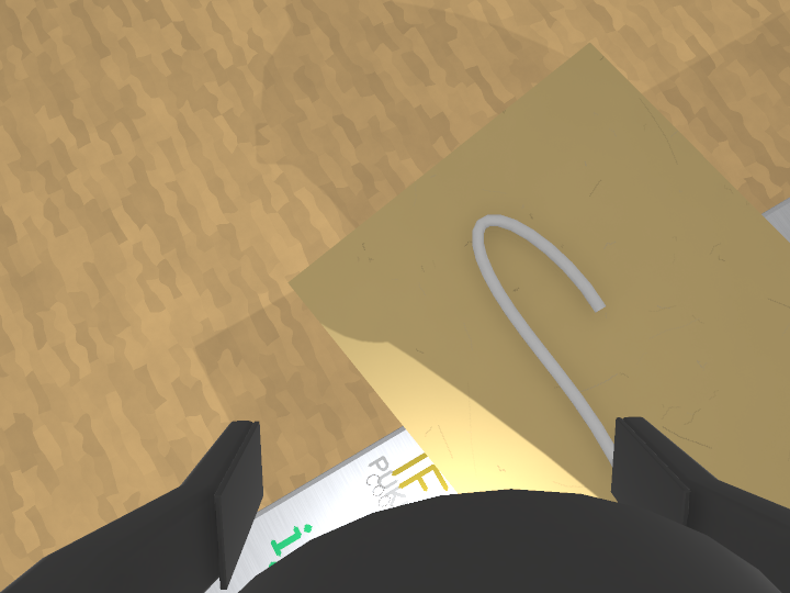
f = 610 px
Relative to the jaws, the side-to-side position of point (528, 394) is 2.2 inches right.
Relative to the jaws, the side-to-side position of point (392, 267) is 0.4 inches left.
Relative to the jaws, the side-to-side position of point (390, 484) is 0.4 inches left.
